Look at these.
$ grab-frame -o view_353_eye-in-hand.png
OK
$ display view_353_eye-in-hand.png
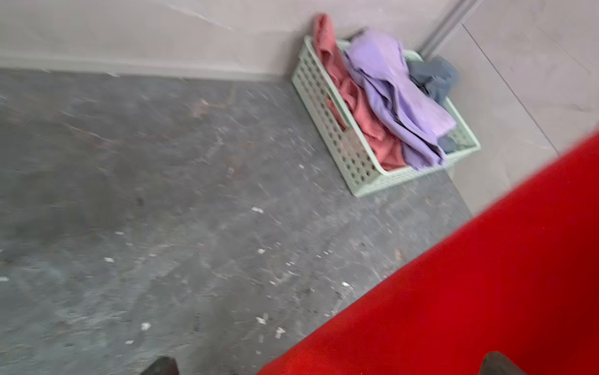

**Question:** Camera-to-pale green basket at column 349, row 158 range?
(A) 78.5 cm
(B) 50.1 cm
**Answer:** B

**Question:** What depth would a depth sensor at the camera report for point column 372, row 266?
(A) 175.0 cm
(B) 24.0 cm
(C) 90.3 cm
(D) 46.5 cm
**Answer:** D

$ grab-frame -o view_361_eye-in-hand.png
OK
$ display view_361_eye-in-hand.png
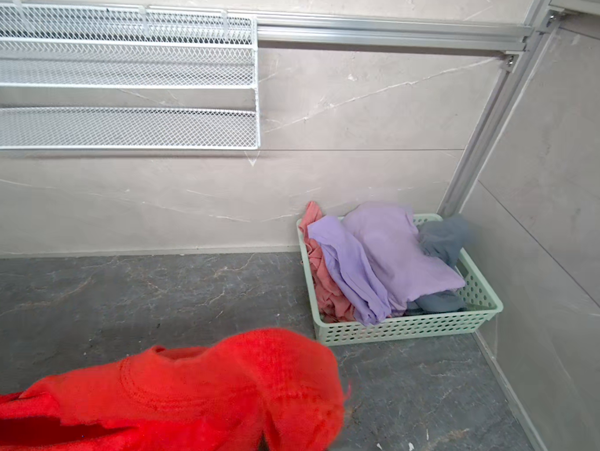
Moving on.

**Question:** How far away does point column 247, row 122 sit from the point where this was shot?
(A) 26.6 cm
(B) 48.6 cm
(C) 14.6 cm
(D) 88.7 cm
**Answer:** B

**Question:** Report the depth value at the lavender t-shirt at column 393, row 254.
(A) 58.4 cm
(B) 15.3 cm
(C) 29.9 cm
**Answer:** A

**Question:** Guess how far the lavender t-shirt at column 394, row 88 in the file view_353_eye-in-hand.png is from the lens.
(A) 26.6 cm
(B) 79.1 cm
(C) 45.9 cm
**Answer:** C

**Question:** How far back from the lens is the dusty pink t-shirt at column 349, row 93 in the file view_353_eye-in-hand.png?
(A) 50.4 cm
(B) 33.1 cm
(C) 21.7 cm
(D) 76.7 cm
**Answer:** A

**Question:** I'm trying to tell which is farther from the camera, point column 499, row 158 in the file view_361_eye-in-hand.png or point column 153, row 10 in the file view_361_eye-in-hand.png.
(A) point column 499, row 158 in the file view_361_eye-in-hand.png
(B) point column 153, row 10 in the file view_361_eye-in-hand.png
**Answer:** A

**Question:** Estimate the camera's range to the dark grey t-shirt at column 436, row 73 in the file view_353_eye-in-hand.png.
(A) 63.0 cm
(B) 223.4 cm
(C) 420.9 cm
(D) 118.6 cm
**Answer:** A

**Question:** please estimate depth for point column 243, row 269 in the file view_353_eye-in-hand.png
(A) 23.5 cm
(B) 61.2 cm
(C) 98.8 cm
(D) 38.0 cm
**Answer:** D

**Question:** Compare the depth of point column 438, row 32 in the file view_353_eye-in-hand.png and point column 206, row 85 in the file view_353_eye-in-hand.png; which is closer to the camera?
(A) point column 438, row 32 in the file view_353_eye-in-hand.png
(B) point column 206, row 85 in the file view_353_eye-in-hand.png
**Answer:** B

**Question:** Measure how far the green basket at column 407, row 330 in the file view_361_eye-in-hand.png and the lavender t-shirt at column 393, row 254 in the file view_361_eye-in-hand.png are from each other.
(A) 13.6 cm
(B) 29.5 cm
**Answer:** A

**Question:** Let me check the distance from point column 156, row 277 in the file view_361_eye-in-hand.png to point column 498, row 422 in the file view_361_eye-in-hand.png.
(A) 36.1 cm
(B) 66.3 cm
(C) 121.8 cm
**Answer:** B

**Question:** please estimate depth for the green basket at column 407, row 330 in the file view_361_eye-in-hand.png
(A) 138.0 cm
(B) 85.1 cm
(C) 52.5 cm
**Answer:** C

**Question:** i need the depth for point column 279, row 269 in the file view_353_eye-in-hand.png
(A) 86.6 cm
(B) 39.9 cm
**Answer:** B

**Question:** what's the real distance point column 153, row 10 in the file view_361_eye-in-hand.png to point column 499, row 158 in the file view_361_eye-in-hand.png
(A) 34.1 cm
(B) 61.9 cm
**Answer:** B

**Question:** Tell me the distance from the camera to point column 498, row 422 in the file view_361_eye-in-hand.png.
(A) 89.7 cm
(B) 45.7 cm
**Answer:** B

